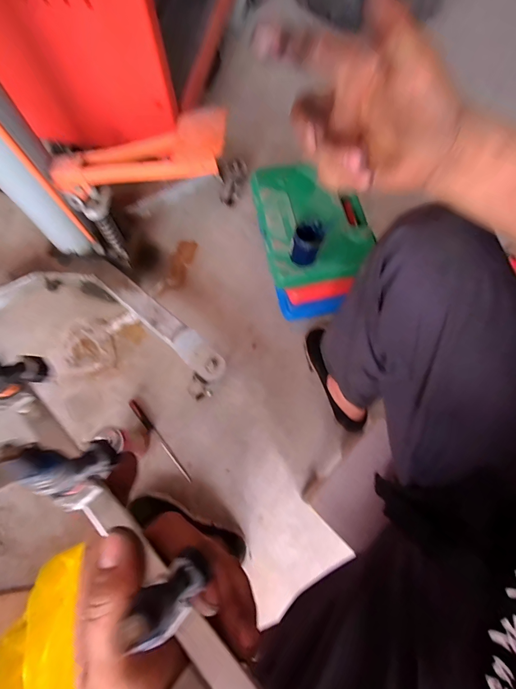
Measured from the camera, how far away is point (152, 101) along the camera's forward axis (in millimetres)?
656

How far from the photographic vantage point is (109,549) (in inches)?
6.61

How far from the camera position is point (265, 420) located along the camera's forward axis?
2.500 feet

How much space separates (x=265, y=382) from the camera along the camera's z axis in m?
0.792

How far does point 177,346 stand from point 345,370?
344 mm

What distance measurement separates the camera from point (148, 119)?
691mm

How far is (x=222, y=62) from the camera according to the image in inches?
43.15

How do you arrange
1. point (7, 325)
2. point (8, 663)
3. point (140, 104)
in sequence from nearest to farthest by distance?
1. point (8, 663)
2. point (140, 104)
3. point (7, 325)

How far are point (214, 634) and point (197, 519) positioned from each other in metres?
0.563

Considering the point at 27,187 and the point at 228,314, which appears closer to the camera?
the point at 27,187

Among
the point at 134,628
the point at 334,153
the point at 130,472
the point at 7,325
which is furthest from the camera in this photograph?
the point at 7,325

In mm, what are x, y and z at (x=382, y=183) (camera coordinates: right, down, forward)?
(107, -139, 279)

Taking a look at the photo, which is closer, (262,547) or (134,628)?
(134,628)

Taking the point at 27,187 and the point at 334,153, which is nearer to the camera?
the point at 334,153

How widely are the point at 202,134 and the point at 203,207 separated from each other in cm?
41.0

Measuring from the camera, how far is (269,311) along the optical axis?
2.804 ft

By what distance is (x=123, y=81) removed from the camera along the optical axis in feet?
2.071

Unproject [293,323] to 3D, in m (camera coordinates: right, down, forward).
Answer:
(0.093, -0.054, 0.835)

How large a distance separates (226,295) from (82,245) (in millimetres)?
355

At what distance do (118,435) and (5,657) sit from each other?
1.203 feet

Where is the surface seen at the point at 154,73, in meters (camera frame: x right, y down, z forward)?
(-0.197, -0.512, 0.610)

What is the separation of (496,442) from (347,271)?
0.428 metres

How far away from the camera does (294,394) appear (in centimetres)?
78.8
